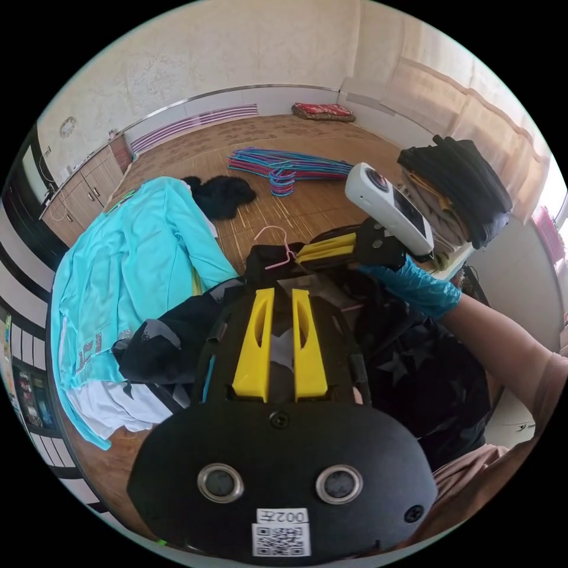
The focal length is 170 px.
foreground pick, the surface at <327, 348> vs the surface at <297, 196>: surface at <327, 348>
camera depth of the surface at <338, 362> (cm): 7.0
the surface at <297, 196>–the surface at <327, 348> distance (cm): 53.2
the surface at <338, 362> to the surface at <249, 183> dist (cm): 64.0
distant one of the surface at <167, 306>, the surface at <336, 211>: surface at <336, 211>
the surface at <340, 180> distance from viewpoint (cm): 56.2
